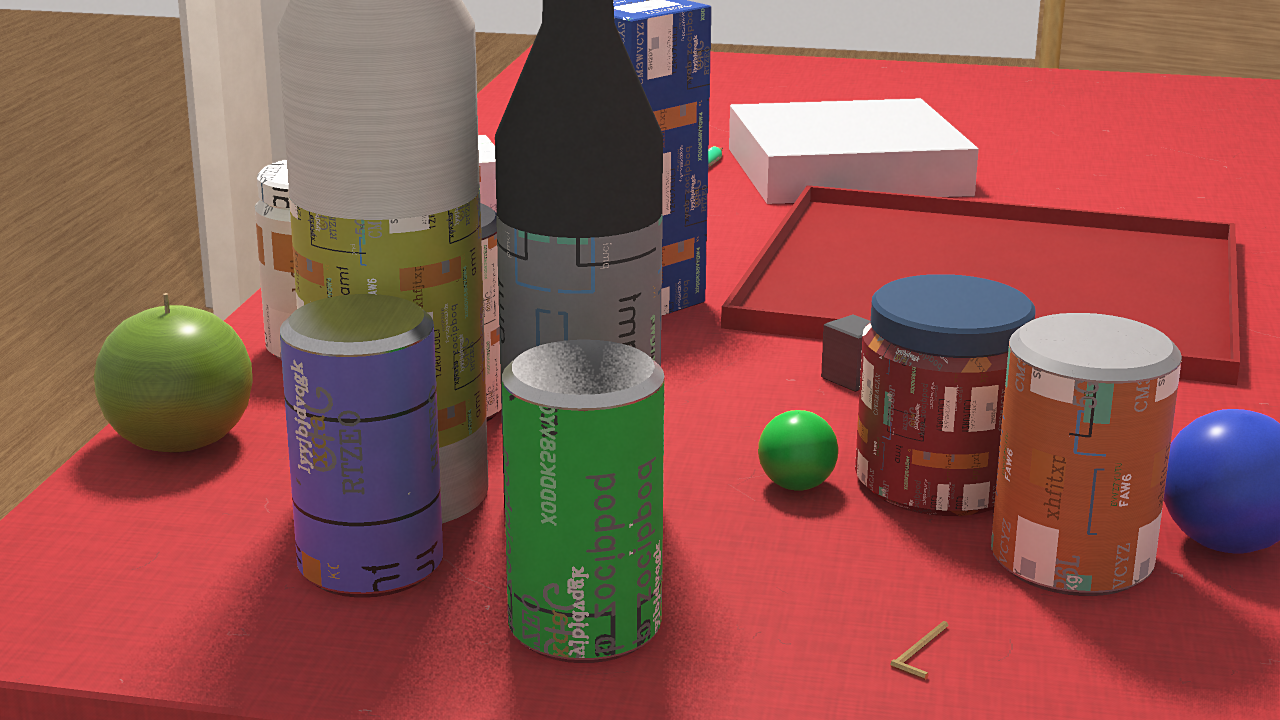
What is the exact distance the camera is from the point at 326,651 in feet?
2.517

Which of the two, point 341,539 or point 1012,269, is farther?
point 1012,269

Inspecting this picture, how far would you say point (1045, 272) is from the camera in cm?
120.0

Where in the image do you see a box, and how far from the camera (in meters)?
[851,148], 1.345 meters

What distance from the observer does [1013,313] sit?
0.865m

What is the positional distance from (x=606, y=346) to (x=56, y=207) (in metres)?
3.557

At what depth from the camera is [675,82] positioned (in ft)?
3.542

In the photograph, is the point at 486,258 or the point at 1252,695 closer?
the point at 1252,695

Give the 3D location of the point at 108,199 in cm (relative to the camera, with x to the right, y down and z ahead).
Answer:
(-119.9, -36.2, 411.6)

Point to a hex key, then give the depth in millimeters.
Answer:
[915,649], 767 millimeters

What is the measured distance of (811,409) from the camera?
100.1 cm

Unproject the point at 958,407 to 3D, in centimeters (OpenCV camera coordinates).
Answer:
(14.9, 2.2, 85.6)

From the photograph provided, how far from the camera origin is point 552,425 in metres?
0.716

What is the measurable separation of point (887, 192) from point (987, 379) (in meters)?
0.490

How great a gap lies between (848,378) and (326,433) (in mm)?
353

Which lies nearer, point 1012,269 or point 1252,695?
point 1252,695

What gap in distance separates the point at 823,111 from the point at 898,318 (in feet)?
2.001

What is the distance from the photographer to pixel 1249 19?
2342 millimetres

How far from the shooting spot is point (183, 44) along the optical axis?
3.288m
